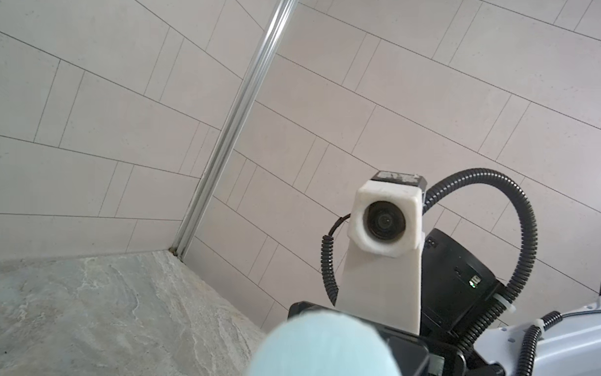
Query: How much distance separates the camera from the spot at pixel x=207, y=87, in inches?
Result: Maybe 31.2 in.
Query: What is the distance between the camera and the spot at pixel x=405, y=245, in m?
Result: Maybe 0.168 m.
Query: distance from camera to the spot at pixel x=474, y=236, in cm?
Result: The spot at pixel x=474, y=236 sits about 66.7 cm away.
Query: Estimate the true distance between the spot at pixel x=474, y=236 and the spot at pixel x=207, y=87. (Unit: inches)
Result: It's about 26.1 in.
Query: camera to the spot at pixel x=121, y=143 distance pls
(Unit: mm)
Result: Estimated at 672 mm.
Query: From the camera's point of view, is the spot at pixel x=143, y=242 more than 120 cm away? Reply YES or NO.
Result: NO
